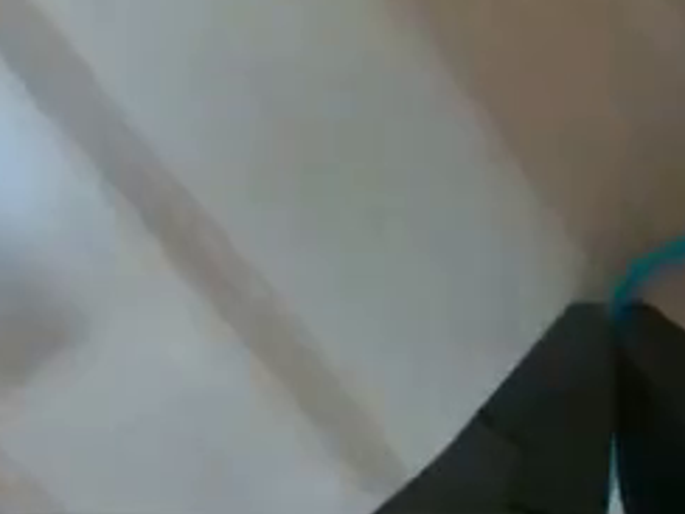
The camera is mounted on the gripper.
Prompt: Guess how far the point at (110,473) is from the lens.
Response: Depth: 13.9 cm.

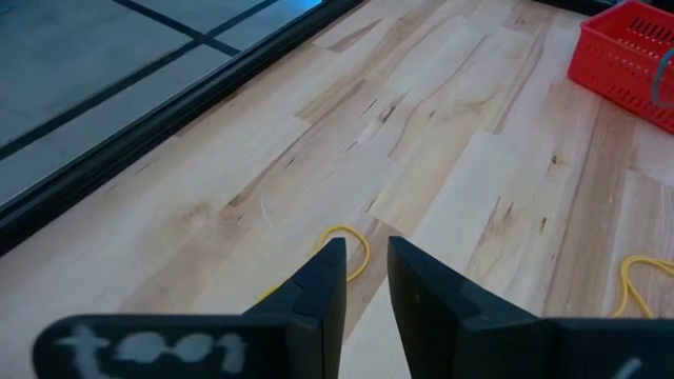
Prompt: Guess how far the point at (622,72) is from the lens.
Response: Depth: 33.9 cm.

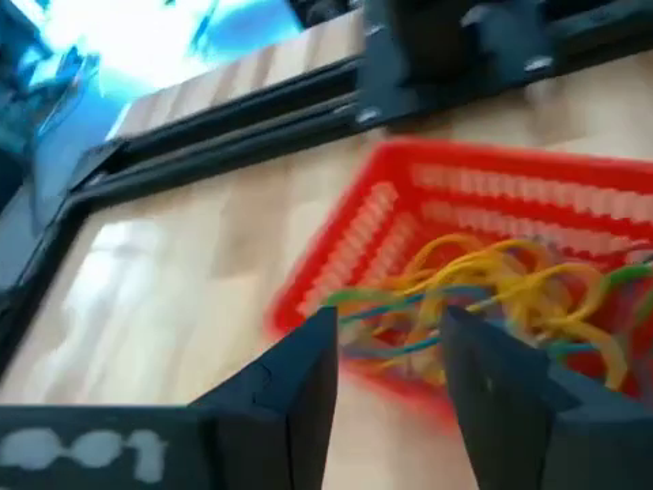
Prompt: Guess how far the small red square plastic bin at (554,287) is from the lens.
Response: Depth: 18.1 cm.

